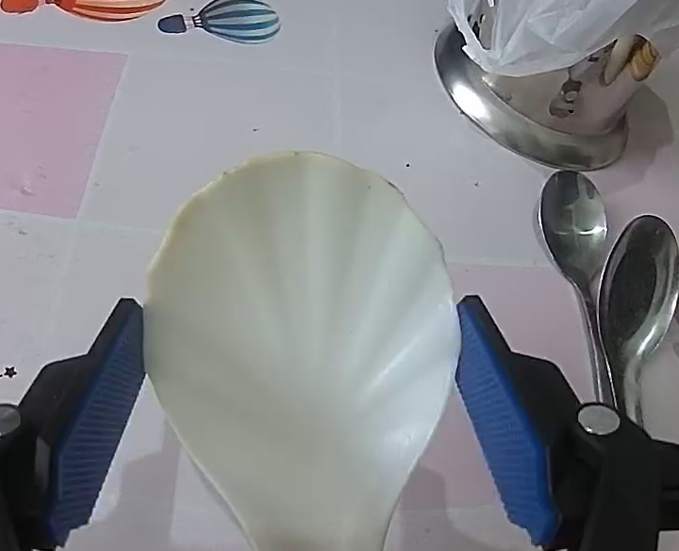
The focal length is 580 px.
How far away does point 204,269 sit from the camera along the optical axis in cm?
12.0

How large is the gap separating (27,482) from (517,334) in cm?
18.5

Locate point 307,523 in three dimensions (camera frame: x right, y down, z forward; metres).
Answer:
(-0.006, 0.051, 0.111)

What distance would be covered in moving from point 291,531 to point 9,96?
0.217m

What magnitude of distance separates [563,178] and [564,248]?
33 millimetres

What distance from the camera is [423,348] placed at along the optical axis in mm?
120

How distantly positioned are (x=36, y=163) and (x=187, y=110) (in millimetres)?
70

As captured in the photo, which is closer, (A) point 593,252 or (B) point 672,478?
(B) point 672,478

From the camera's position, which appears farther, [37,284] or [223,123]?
[223,123]

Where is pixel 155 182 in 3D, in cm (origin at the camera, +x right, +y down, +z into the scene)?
(-7.2, -3.5, 21.6)

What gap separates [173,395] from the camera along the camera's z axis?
116 millimetres

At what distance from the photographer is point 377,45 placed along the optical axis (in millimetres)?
284

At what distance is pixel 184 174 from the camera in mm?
221

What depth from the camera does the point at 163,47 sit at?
25.2 centimetres

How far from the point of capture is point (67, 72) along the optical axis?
23.2 centimetres

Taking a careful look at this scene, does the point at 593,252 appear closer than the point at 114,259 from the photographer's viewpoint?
No

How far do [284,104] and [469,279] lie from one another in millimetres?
112

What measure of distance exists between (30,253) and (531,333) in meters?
0.191

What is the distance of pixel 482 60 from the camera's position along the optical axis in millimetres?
251

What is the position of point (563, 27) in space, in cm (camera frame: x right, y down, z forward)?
(9.3, -9.7, 20.8)

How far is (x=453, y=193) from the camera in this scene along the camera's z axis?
246 millimetres

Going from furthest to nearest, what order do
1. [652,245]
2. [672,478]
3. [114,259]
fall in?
[652,245] > [114,259] > [672,478]

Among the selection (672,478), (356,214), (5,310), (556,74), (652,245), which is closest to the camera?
(672,478)
